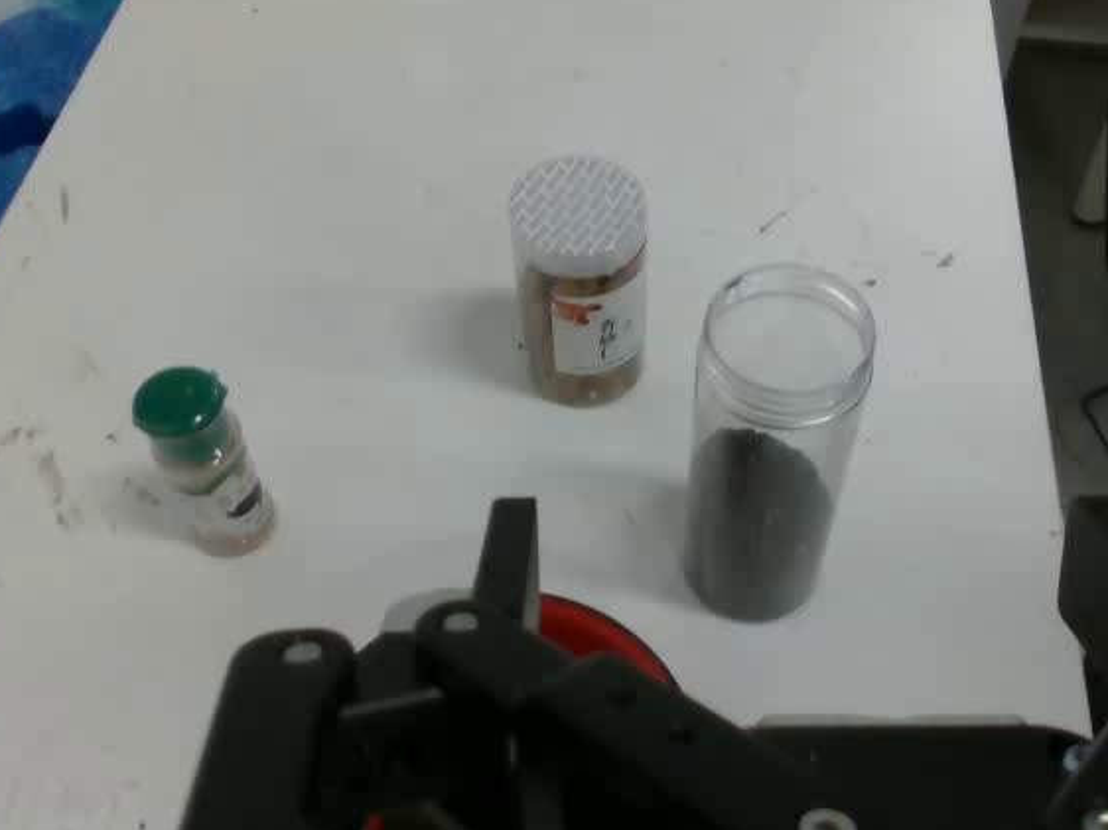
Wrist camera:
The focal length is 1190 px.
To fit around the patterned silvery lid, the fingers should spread 6.0 cm.
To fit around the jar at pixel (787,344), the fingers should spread 6.1 cm.
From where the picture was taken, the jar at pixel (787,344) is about 43.3 cm away.
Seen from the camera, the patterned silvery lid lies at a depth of 54.0 cm.
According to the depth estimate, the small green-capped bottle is 50.1 cm from the camera.
